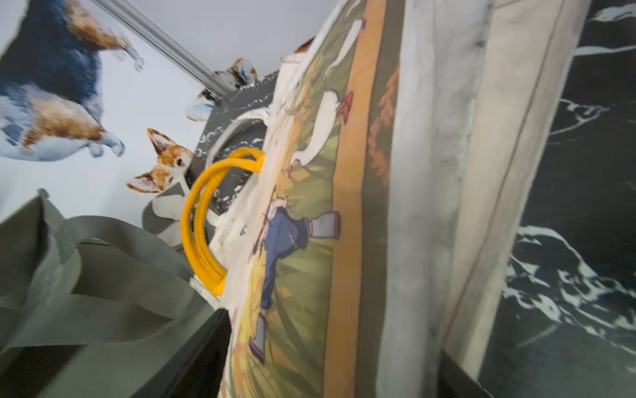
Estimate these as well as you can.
**Question:** What is the distance between the surface at <574, 301> and the surface at <217, 279>, measured point to point?
**Answer:** 28.4 centimeters

**Question:** What is the distance between the surface at <77, 312> and the surface at <528, 284>, measured point to point?
**Answer:** 37.4 centimeters

**Question:** What is the distance between the surface at <539, 189> and the surface at <64, 376>, measured point to point?
**Answer:** 42.0 centimeters

**Question:** What's the camera's distance to the surface at <528, 284>?
**Answer:** 13.5 centimeters

**Question:** I'd like the distance from the camera to the surface at <77, 312>.
**Answer:** 21.7 centimeters

**Question:** closer one? the surface at <539, 189> / the surface at <64, 376>
**Answer:** The surface at <539, 189>

**Question:** How far does the camera sit from the surface at <574, 301>?
**Answer:** 12.2 centimeters

